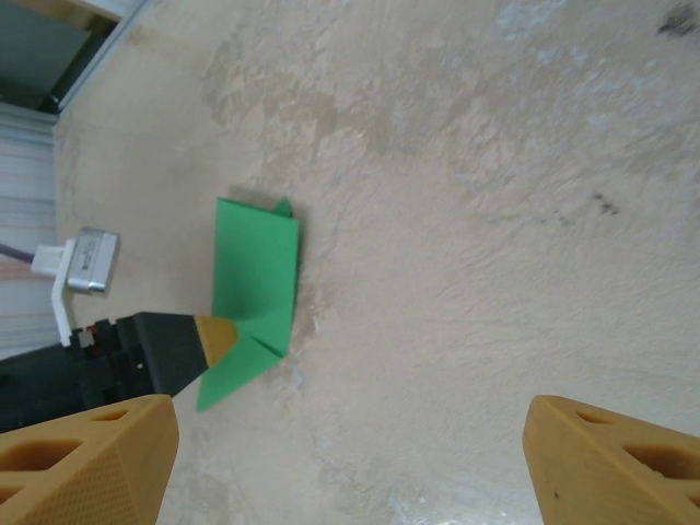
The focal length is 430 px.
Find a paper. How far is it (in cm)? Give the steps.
Location: (256, 245)
Edge pixels: (242, 384), (260, 209)
Size in the image = √((260 - 242)² + (384 - 209)²) = 176 px
True size ≈ 13.8 cm
Distance = focal length · true size / size in the image = 430 · 13.8 / 176 = 33.7 cm
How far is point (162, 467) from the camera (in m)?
0.089
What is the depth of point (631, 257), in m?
0.173
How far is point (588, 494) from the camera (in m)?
0.071
